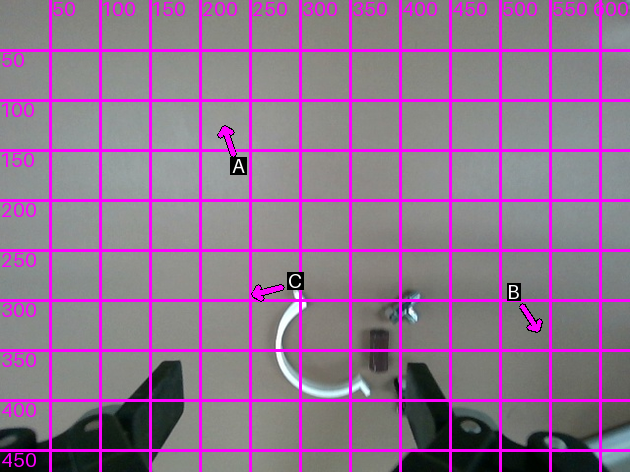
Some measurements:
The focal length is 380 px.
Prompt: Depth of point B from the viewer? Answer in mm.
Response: 610mm

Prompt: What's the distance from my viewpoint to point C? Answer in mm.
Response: 585mm

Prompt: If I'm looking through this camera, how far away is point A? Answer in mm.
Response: 553mm

